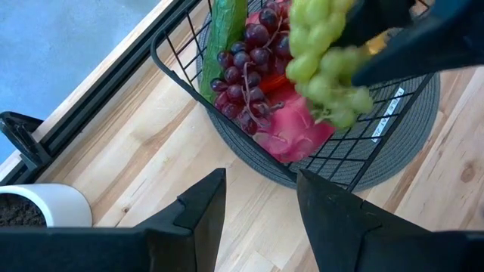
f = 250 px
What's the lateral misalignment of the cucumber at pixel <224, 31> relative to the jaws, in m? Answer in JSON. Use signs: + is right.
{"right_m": -0.030}
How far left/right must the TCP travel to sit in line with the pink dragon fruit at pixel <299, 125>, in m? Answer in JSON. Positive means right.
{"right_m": 0.047}
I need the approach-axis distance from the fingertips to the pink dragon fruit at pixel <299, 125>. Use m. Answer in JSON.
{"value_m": 0.148}
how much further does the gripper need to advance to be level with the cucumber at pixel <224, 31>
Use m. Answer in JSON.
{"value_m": 0.171}
